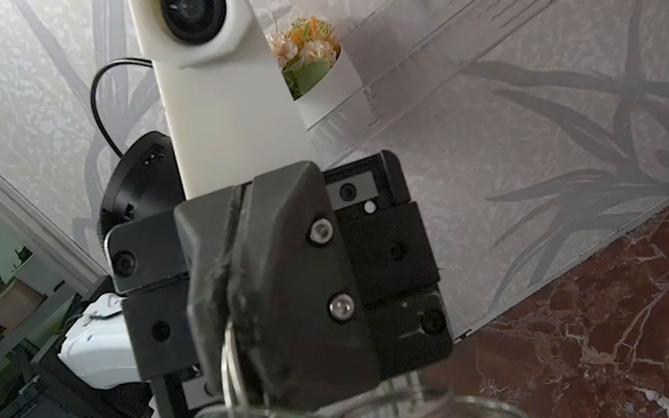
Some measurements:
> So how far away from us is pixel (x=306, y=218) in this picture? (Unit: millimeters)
Roughly 133 mm from the viewpoint.
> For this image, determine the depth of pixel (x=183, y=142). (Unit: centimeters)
It's about 16.4 cm away.
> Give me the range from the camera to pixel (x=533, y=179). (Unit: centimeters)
I'd estimate 70.5 cm.
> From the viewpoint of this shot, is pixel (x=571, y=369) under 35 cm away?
No.
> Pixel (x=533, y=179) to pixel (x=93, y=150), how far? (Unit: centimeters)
Roughly 60.0 cm in a straight line.
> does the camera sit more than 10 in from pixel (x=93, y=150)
Yes.
